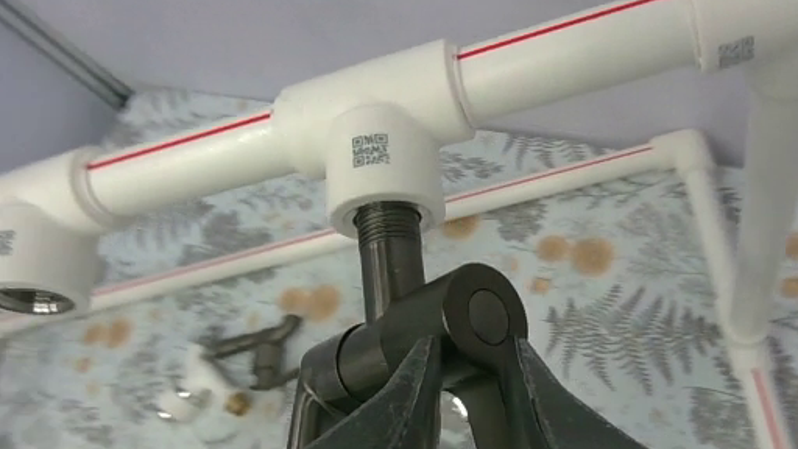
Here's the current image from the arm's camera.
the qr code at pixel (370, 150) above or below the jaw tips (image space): Above
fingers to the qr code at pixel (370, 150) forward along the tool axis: 6.8 cm
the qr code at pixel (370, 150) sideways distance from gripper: Left 3.2 cm
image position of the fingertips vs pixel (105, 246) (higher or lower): Lower
